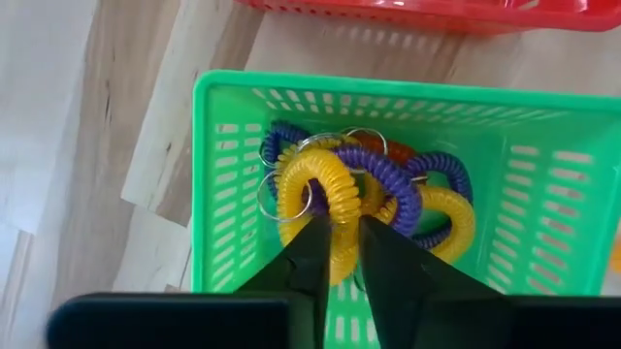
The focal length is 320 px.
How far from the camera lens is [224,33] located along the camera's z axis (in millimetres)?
164

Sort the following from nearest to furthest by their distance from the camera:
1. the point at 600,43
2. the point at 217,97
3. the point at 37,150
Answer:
the point at 217,97, the point at 600,43, the point at 37,150

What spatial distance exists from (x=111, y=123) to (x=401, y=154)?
0.529 ft

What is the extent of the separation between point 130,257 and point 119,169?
5.5 cm

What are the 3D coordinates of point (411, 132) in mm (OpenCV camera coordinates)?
(51, -23, 160)

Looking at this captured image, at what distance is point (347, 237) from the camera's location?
0.373ft

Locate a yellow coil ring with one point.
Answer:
(325,180)

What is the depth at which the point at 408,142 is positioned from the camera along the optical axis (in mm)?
161

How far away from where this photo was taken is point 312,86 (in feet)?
0.36

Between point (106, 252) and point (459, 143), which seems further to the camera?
point (106, 252)

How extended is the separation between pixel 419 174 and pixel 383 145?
0.02 m

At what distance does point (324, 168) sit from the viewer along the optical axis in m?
0.12

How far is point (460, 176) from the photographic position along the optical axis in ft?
0.49

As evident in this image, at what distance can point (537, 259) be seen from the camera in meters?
0.13

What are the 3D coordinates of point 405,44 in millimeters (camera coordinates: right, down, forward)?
(46, -67, 157)

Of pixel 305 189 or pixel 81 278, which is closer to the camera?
pixel 305 189

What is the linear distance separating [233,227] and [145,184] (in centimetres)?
7.4

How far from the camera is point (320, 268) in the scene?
70 millimetres
